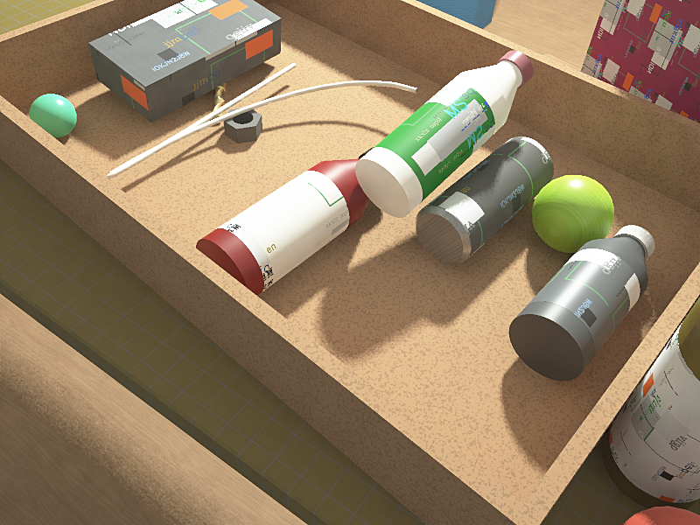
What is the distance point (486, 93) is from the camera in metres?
0.51

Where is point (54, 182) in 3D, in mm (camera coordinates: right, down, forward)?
(-236, -64, 525)

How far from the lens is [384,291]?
1.664 ft

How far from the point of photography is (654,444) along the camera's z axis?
36.8 centimetres

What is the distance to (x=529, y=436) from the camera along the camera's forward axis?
42.9cm

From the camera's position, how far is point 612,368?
18.43 inches

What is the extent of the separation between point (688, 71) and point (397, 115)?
267 millimetres

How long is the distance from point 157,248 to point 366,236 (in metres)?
0.18

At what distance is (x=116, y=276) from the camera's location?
0.51 metres

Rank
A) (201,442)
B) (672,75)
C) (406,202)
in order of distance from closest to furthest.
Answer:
(201,442) < (406,202) < (672,75)

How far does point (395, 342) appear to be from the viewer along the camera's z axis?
0.47 meters

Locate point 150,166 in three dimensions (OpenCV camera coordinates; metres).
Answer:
(-0.182, -0.087, 0.596)

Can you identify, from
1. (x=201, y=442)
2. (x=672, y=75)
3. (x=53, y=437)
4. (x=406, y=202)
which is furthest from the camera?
(x=53, y=437)

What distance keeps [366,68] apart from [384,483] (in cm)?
47.9

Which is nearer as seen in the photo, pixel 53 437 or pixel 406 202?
pixel 406 202

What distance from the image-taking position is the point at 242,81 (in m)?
0.70

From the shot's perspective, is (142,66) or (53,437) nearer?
(142,66)

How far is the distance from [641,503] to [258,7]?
577 millimetres

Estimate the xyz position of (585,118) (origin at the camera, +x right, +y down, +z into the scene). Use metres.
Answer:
(0.221, -0.135, 0.614)

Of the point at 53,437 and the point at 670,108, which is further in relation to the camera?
the point at 53,437

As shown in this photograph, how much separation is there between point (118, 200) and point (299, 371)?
0.18 metres

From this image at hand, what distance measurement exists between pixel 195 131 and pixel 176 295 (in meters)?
0.20

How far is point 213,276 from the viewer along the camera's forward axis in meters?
0.41
